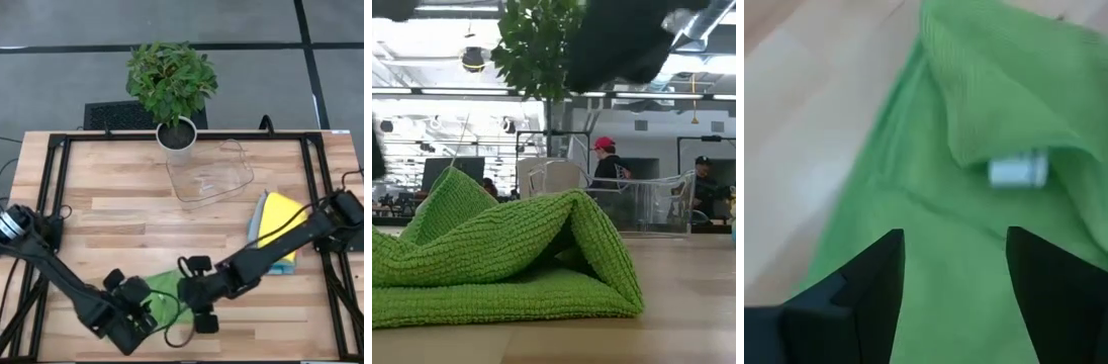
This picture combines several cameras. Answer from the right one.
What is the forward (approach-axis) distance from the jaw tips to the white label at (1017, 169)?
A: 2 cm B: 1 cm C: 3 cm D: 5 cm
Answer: D
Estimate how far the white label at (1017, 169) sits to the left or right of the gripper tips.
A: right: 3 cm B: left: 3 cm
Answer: A
